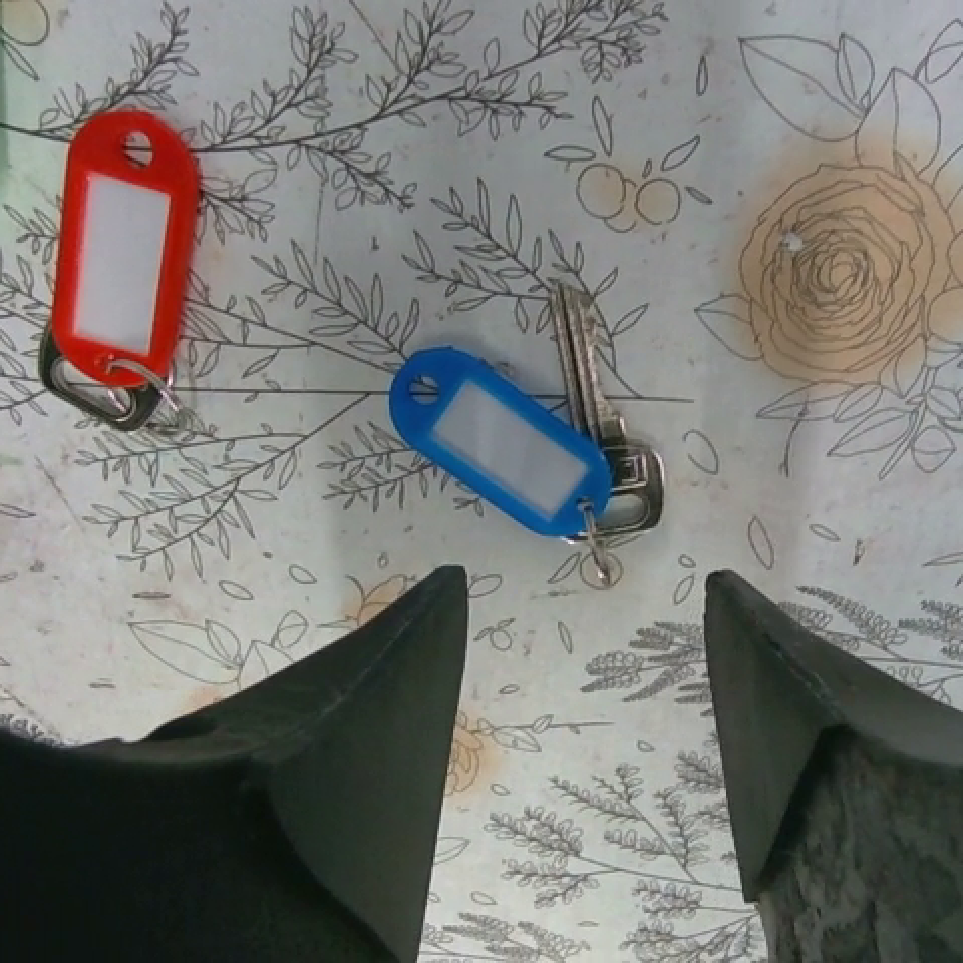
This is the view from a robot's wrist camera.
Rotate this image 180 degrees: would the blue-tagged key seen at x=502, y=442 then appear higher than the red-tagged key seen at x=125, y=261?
yes
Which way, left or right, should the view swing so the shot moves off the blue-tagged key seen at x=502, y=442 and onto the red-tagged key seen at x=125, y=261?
left
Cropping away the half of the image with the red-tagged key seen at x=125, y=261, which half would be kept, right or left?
right
